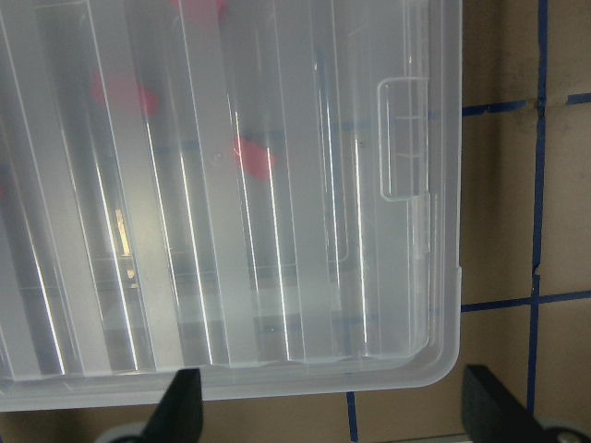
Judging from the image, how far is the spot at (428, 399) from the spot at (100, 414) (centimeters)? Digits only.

44.0

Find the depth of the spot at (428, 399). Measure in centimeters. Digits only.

57.2

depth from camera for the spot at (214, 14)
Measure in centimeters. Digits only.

31.2

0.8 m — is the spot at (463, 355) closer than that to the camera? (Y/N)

Y

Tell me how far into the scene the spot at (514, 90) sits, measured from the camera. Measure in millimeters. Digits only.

471

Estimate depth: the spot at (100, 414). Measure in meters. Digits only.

0.569

